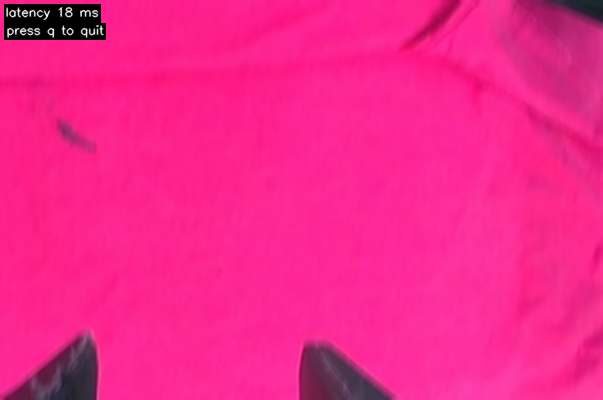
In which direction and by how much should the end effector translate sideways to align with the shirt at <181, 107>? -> About 1.1 centimetres to the left, I think.
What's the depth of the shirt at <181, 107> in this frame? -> The depth is 29.7 centimetres.
